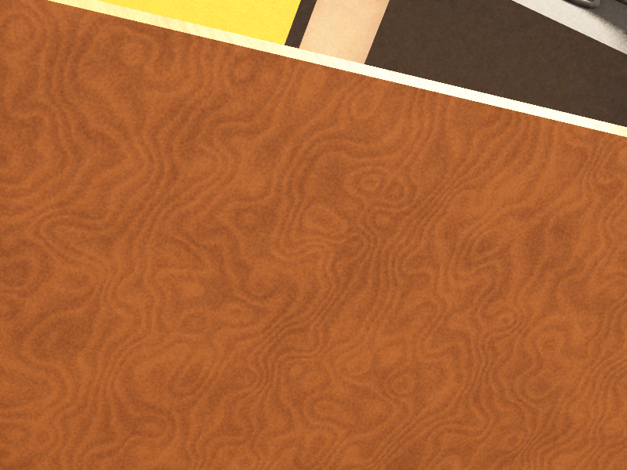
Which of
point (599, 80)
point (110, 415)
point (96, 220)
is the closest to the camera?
point (96, 220)

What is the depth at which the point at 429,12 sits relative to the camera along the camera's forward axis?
3.488ft

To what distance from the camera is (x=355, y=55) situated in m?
1.11

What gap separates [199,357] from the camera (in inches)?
37.80

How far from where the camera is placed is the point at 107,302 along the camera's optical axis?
0.92 m

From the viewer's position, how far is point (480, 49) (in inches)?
41.57

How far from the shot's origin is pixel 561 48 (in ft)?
3.38

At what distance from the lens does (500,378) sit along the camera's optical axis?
105.1 centimetres

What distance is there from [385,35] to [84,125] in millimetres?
318

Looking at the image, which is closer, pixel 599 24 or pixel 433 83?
pixel 433 83

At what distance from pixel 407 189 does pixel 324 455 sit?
22.6cm

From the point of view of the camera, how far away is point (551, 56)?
1036mm

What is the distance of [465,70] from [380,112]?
186 millimetres

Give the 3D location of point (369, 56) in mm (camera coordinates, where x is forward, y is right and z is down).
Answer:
(1092, 44, -140)

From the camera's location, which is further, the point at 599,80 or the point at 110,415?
the point at 599,80

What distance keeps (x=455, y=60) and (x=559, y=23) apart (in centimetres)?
8.5

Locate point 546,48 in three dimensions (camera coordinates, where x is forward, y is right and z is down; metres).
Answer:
(1.036, 0.172, -0.138)

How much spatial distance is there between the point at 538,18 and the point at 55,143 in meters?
0.39

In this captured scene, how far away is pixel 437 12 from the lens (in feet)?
3.48

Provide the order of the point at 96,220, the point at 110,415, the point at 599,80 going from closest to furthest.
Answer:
the point at 96,220 → the point at 110,415 → the point at 599,80

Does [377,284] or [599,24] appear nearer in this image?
[377,284]

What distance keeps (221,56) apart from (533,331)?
1.116ft

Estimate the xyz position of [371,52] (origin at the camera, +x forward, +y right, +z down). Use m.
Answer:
(1.090, 0.045, -0.142)
